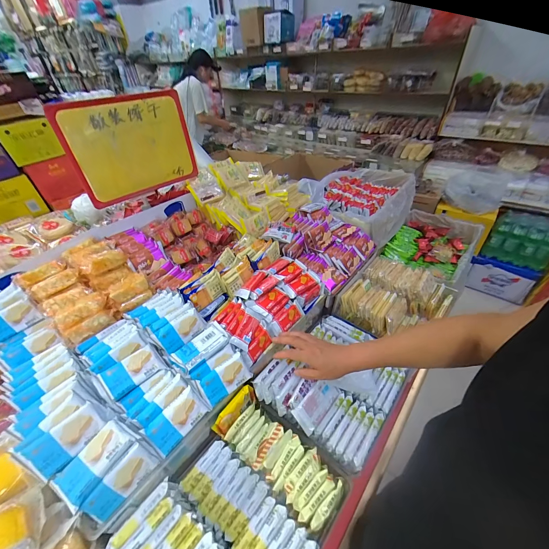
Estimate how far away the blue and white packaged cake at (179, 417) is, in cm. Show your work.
Edge pixels: (152, 445), (199, 398)
Real span ≈ 11.0 cm
Span in pixels = √((199 − 152)² + (445 − 398)²) = 66 px
Focal length ≈ 270 px
Depth = focal length × real span ÷ span in pixels = 270 × 11.0 ÷ 66 = 45.0 cm
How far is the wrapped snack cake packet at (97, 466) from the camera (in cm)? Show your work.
Edge pixels: (127, 430), (61, 499)
Real span ≈ 13.3 cm
Span in pixels = √((127 − 61)² + (499 − 430)²) = 95 px
Depth = focal length × real span ÷ span in pixels = 270 × 13.3 ÷ 95 = 37.8 cm
